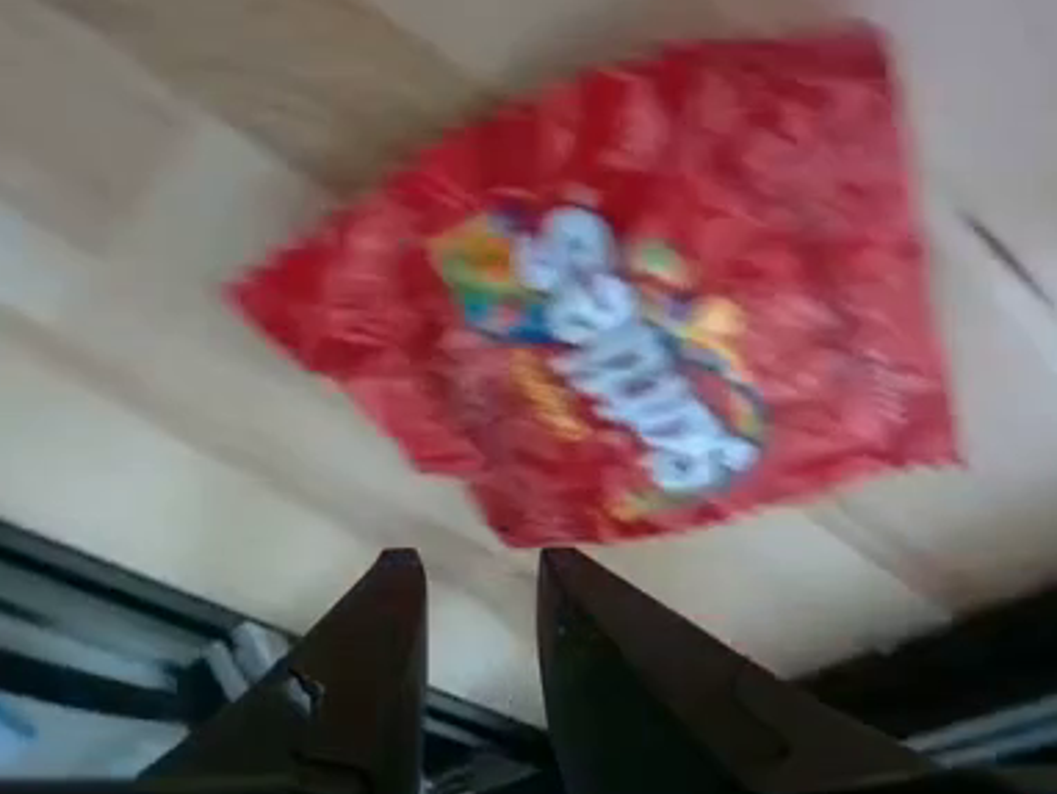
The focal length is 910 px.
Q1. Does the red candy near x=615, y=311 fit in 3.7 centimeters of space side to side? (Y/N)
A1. N

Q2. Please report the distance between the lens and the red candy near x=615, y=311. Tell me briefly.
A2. The range from the camera to the red candy near x=615, y=311 is 11.3 centimeters.

